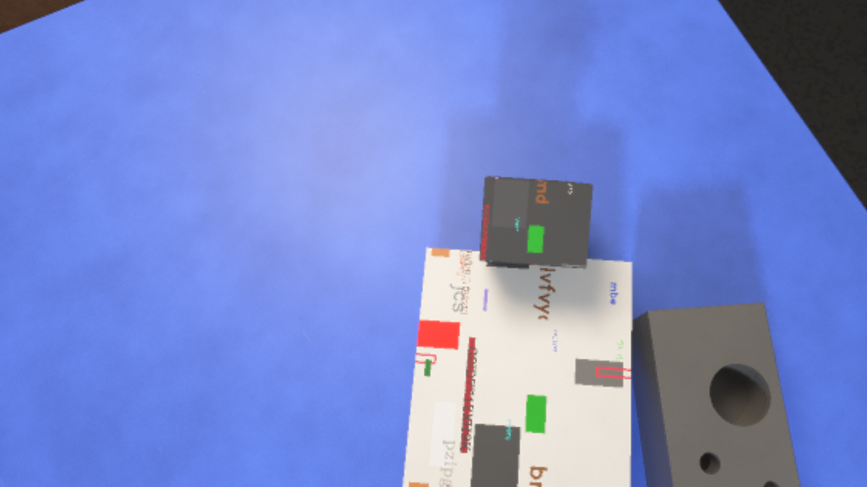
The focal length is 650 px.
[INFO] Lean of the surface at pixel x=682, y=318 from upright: 90 degrees
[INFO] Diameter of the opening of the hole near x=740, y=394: 2.5 centimetres
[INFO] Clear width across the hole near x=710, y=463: 0.8 centimetres
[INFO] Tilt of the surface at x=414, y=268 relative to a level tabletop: 0 degrees
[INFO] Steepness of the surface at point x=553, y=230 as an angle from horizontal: 21 degrees
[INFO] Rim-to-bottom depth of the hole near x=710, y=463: 1.3 centimetres
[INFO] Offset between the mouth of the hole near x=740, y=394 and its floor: 2.6 centimetres
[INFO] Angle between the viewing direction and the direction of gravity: 15 degrees
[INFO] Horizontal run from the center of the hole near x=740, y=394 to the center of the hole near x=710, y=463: 3.1 centimetres
